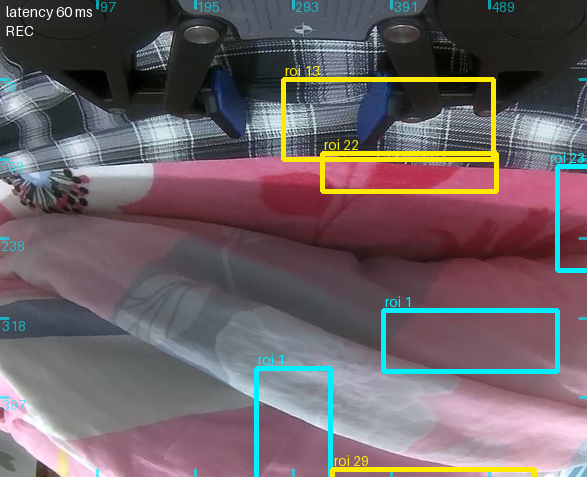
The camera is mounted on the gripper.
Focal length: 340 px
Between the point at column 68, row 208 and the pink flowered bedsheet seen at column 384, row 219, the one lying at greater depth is the point at column 68, row 208.
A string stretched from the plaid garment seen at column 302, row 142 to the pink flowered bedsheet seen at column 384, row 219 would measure 0.09 m.
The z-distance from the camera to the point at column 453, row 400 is 0.14 m.
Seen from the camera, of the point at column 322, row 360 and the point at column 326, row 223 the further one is the point at column 326, row 223.
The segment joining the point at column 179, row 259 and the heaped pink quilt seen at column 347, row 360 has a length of 0.11 m.
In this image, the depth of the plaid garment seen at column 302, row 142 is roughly 0.16 m.
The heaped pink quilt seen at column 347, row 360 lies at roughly 0.15 m from the camera.
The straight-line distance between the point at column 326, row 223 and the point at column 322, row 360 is 0.10 m.
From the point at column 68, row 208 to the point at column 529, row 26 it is 0.33 m.
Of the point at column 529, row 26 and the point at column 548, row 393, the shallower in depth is the point at column 529, row 26.
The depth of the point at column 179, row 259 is 0.20 m.
